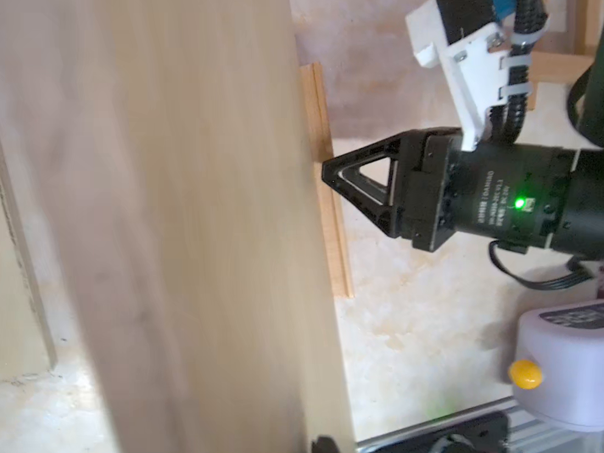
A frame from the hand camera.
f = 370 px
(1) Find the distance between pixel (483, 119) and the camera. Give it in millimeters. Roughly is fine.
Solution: 244 mm
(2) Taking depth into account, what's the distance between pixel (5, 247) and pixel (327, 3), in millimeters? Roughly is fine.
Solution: 343 mm
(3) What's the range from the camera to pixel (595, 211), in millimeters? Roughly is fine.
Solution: 202 mm
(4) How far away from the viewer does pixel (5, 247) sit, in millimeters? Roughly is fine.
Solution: 272 mm
